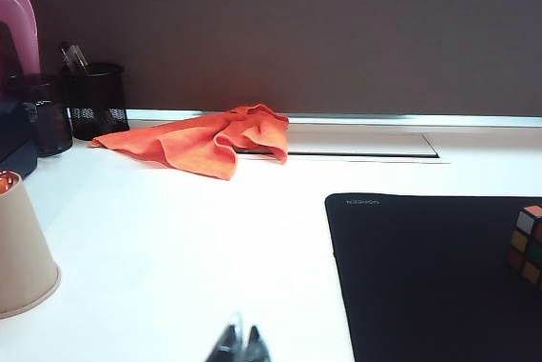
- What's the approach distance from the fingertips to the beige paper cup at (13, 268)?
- 183 millimetres
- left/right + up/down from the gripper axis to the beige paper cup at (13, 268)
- 195 millimetres to the left, 143 millimetres down
